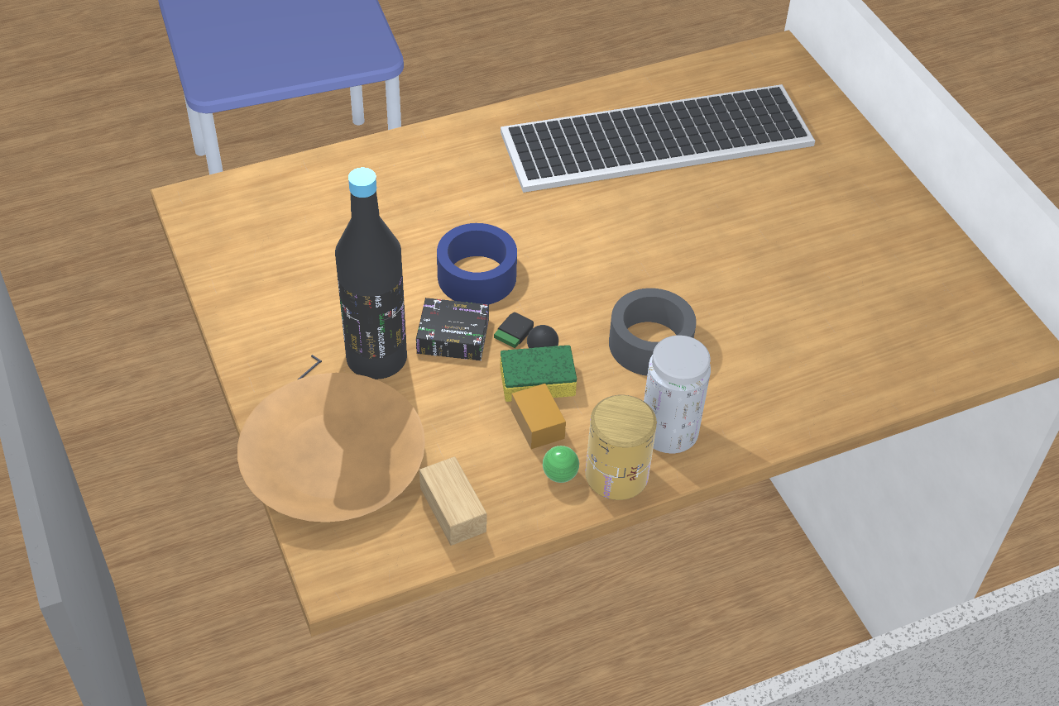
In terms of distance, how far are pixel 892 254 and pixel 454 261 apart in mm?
589

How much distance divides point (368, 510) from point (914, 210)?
0.893 metres

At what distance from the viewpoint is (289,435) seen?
1704 millimetres

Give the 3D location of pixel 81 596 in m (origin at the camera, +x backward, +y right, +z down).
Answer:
(-1.618, -0.505, 0.275)

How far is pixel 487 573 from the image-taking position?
1.619 m

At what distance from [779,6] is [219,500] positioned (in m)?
2.050

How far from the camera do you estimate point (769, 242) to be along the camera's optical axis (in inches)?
76.53

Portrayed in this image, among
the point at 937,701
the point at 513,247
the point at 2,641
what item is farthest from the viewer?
the point at 2,641

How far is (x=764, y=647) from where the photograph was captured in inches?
101.12

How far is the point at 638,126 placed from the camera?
2067 millimetres

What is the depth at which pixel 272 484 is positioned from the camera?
1.648 metres

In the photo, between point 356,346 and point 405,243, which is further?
point 405,243

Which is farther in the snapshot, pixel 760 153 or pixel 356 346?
pixel 760 153

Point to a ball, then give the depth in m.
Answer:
(542,336), 1.772 m

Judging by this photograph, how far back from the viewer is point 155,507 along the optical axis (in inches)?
107.39

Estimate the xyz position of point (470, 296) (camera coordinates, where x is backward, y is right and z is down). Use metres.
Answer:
(-1.840, -0.076, -0.073)

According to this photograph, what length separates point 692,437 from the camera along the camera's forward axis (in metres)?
1.693

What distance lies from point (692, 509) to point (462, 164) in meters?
1.011
